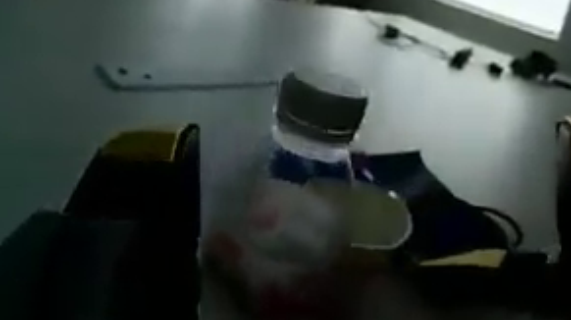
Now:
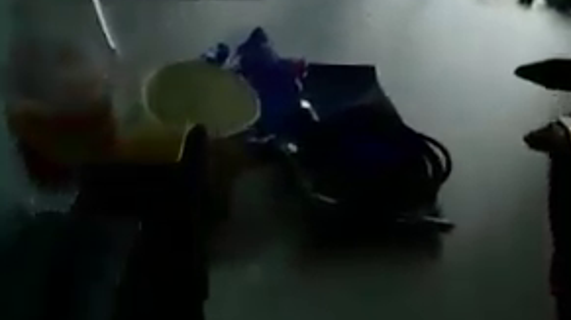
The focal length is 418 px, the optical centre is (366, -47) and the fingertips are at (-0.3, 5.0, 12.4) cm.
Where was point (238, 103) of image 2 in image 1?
[391, 216]
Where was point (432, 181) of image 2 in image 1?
[509, 246]
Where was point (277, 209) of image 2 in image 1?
[403, 296]
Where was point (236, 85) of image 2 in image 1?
[387, 201]
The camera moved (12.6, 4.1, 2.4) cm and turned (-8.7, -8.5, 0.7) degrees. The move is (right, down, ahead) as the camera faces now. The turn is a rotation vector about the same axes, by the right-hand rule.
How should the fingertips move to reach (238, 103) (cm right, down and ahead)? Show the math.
Match in image 1: (391, 216)
Lens distortion: significant, but it mostly cancels in the depth
Corrected for the turn = (391, 216) rotated by (8.7, 8.5, -0.7) degrees = (453, 138)
Shift in x = 453 - 238 = 215 px
Pixels from centre = 453 - 366 = 87 px
Depth = (focal length * move right - pixels from centre * move ahead) / shift = (418 * 12.6 - 87 * 2.4) / 215 = (5266.8 - 208.8) / 215 = 5058 / 215 = 23.5 cm
Right of the camera ≈ -7.9 cm
Down from the camera ≈ 9.1 cm
Offset = (right, down, depth) - fingertips = (-7.9, 9.1, 23.5) - (-0.3, 5.0, 12.4) = (-7.6, 4.1, 11.1) cm
Is that point where the fingertips would close? no
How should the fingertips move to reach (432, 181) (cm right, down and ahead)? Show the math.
Match in image 1: (509, 246)
Lens distortion: too large to triangulate
Depth by eye ≈ 28.5 cm
Right of the camera ≈ 5.1 cm
Down from the camera ≈ 17.6 cm
Offset = (right, down, depth) - fingertips = (5.1, 17.6, 28.5) - (-0.3, 5.0, 12.4) = (5.4, 12.6, 16.1) cm
Is that point where the fingertips would close? no
